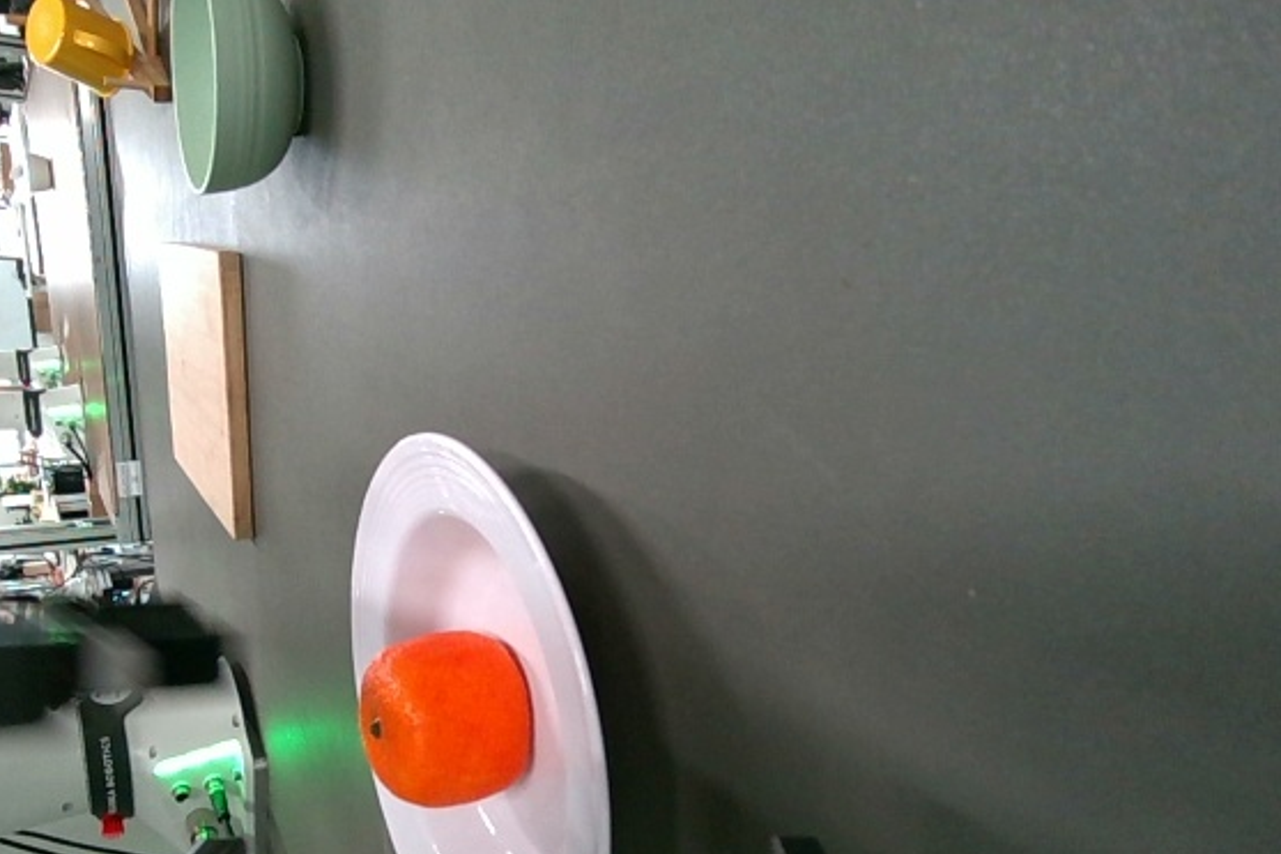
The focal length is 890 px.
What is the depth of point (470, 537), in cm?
34.6
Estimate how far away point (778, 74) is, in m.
0.21
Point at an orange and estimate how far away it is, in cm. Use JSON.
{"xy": [445, 698], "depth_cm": 32.3}
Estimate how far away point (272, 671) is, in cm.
75.4
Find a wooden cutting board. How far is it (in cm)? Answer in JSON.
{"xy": [205, 355], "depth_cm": 78.2}
